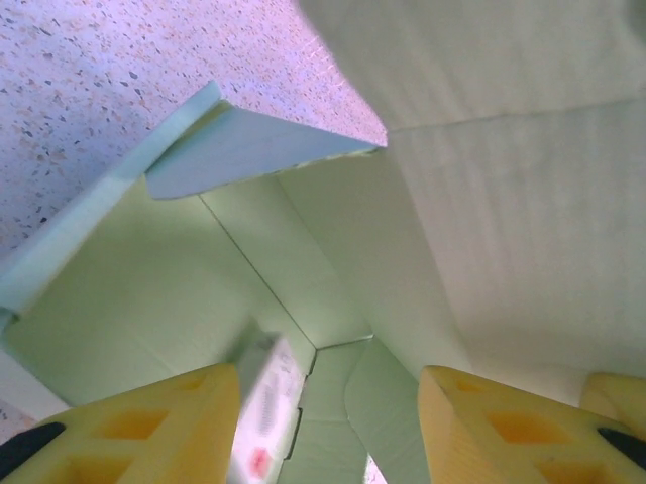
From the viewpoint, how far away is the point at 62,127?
0.15 m

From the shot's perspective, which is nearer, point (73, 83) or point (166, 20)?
point (73, 83)

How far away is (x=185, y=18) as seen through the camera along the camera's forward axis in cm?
24.1

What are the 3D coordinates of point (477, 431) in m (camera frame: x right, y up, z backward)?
(0.025, -0.030, -0.062)

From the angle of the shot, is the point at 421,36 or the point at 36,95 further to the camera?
the point at 36,95

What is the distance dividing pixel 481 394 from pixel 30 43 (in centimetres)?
19.9

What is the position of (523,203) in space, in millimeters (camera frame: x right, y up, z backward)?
(28, 5, -54)

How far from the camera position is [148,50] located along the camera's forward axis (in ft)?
0.68

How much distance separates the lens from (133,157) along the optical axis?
0.325 ft

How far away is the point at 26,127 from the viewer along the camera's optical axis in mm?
143

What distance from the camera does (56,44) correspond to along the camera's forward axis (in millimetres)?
164

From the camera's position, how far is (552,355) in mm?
73

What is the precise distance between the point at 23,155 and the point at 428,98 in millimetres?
150

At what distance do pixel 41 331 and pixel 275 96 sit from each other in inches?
9.13

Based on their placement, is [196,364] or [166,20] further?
[166,20]

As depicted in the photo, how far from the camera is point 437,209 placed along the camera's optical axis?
2.54 inches

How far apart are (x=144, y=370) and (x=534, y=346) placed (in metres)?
0.13

